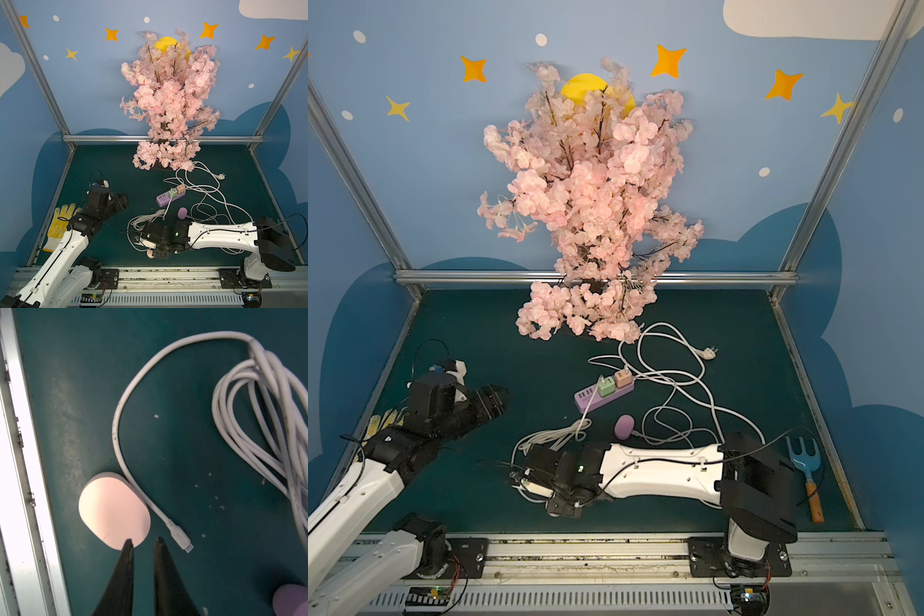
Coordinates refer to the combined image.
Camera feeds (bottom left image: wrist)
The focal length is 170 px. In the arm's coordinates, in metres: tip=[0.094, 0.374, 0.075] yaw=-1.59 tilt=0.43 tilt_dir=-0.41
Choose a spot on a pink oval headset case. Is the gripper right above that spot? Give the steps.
Pink oval headset case: at (113, 510)
Where the gripper would land: (139, 520)
Offset right in the picture ≈ -0.019 m
Offset up in the picture ≈ 0.009 m
Picture right, in the arm's axes = (cos(yaw), sin(yaw)) = (cos(-1.59), sin(-1.59)) = (-0.019, -1.000)
Picture up, in the arm's axes = (-sin(yaw), cos(yaw)) = (1.000, -0.019)
Move = offset right × picture right + offset up × picture up = -0.019 × (-0.019, -1.000) + 0.009 × (1.000, -0.019) = (0.009, 0.019) m
New position = tip + move = (0.094, 0.374) + (0.009, 0.019) = (0.103, 0.393) m
Length of the move = √(0.009² + 0.019²) = 0.021 m
Lined up (within 0.02 m)? 0.021 ≥ 0.02, so no
